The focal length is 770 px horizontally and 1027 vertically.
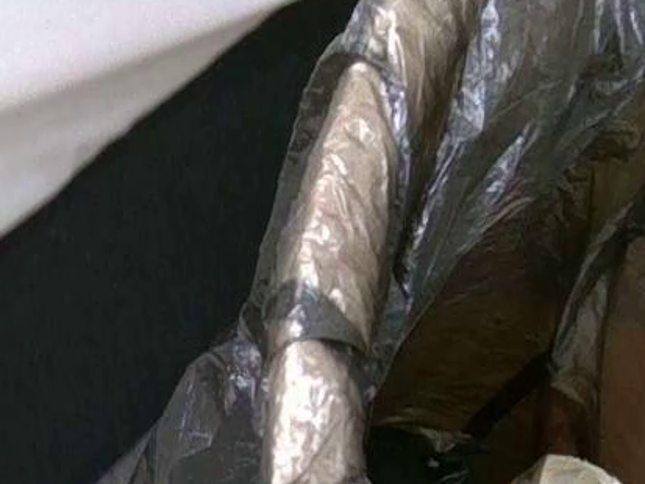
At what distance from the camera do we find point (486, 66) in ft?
0.458

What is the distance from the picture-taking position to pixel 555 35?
0.481ft

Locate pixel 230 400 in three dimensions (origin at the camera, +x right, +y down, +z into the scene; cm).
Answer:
(-1.5, 2.0, 12.5)

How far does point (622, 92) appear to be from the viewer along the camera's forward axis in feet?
0.540

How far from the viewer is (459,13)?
0.133 metres

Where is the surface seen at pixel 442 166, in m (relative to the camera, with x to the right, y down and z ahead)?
(0.020, -0.009, 0.140)

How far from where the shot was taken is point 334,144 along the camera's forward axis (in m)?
0.120

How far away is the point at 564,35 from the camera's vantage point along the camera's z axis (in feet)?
0.487

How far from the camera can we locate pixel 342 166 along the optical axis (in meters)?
0.119

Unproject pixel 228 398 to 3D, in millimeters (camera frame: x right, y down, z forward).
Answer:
(-16, 20, 125)

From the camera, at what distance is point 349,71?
0.412 ft

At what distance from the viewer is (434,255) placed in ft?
0.473
